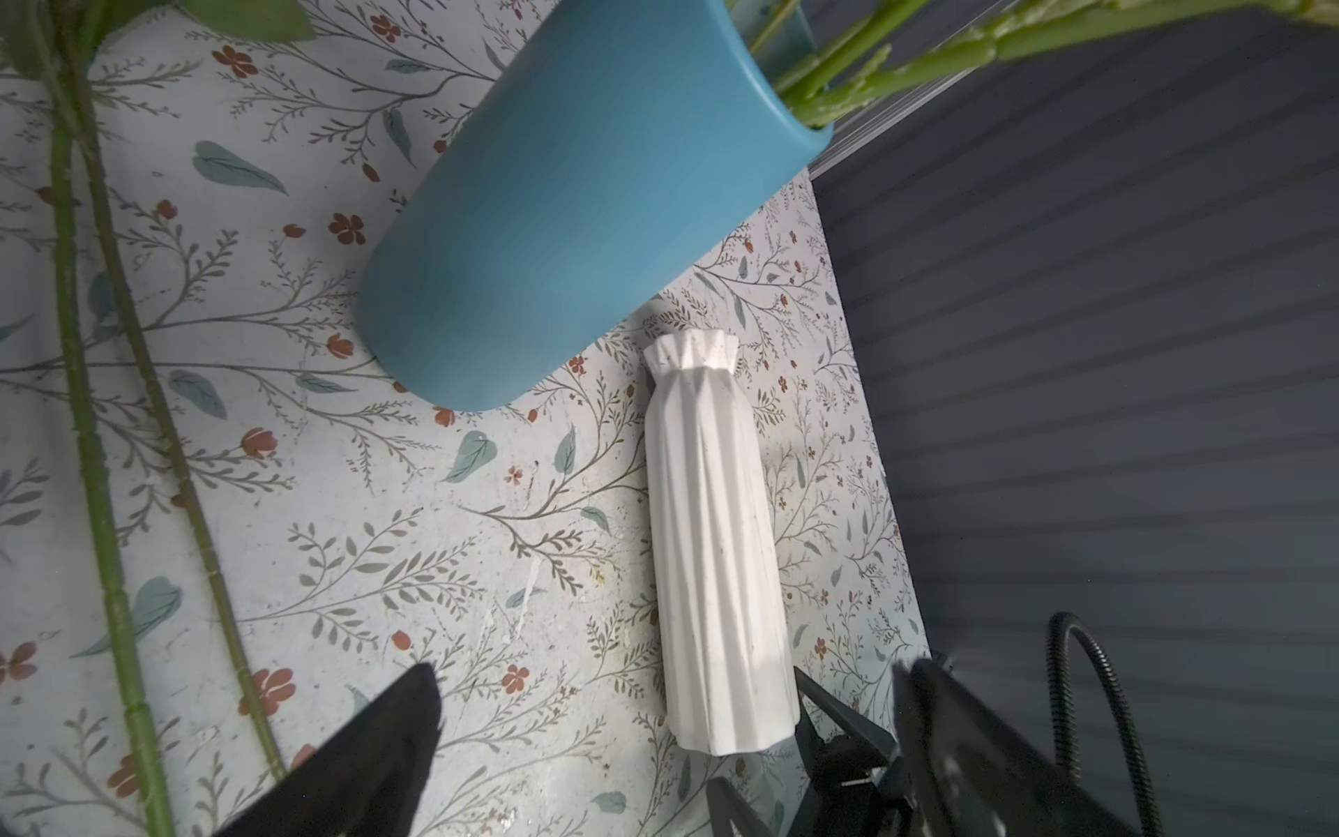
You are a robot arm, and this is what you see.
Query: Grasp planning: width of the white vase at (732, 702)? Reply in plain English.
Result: Maybe 3.1 inches.
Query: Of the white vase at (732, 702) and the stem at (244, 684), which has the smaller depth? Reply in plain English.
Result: The stem sits closer.
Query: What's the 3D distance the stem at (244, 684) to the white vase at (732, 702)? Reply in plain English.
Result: About 8.8 inches apart.
